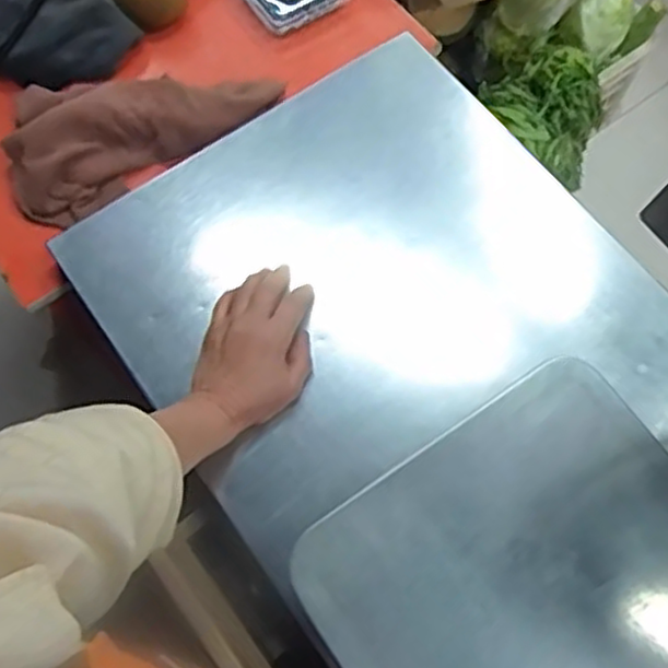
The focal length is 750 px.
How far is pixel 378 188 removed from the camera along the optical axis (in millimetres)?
779

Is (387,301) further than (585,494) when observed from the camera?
Yes

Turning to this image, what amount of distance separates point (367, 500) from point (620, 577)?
197 mm

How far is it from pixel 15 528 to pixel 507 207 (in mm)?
582

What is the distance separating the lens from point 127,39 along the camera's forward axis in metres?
0.89

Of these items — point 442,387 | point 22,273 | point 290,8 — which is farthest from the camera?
point 290,8

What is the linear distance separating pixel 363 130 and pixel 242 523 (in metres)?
0.41

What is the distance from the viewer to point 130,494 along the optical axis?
0.50 metres

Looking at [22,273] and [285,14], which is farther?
[285,14]

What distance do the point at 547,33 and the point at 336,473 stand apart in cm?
80.7

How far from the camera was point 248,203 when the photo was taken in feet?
2.52

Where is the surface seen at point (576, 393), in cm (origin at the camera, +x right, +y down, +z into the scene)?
(19.4, 4.7, 59.4)

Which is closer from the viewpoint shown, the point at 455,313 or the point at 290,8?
the point at 455,313

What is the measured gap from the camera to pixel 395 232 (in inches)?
30.21

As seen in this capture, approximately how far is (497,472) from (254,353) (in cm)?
22.5

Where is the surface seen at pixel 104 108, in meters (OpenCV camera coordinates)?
(-0.243, -0.238, 0.804)

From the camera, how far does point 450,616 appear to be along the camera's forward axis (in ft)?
1.80

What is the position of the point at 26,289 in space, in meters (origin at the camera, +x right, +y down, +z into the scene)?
(-0.322, -0.047, 0.804)

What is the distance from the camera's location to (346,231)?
2.506 feet

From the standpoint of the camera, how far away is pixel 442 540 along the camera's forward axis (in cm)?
56.7

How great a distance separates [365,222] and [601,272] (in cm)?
24.4

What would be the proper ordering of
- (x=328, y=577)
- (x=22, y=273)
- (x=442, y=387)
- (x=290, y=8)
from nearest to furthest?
(x=328, y=577)
(x=442, y=387)
(x=22, y=273)
(x=290, y=8)

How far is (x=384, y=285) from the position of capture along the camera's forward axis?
749 mm
